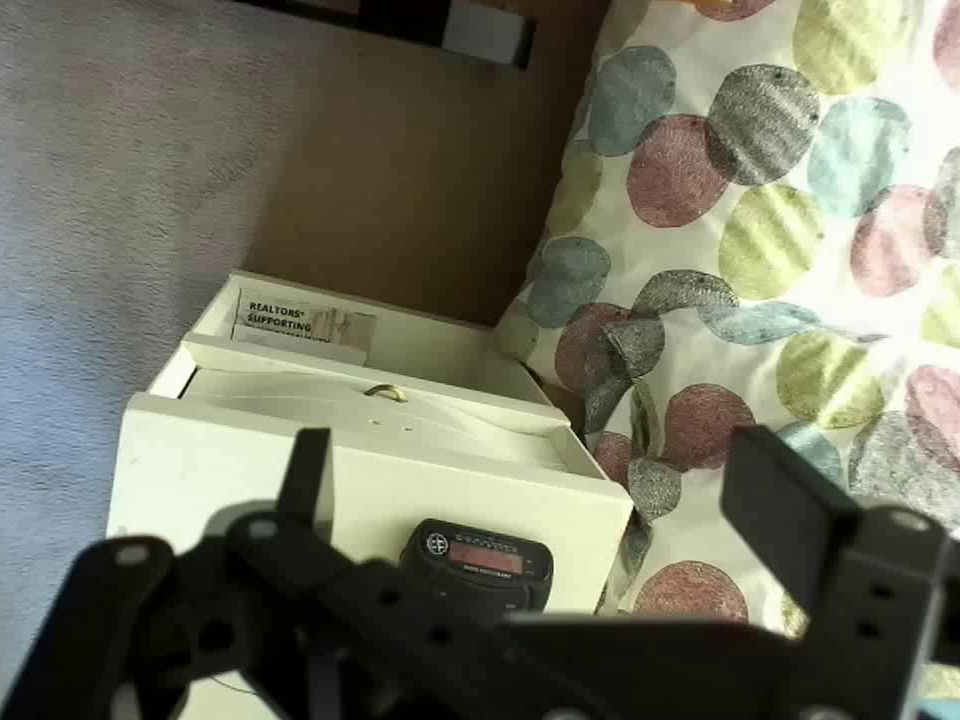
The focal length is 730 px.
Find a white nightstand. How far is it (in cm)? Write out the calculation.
Position in the image: (467, 456)
Edge pixels: (132, 400), (604, 475)
Size in pixels = √((604 − 132)² + (475 − 400)²) = 478 px
Real size ≈ 44.9 cm
Distance = focal length × real size / size in pixels = 730 × 44.9 / 478 = 68.6 cm
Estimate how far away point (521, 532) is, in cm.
66.6
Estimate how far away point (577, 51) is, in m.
1.19
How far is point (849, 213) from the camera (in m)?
0.88
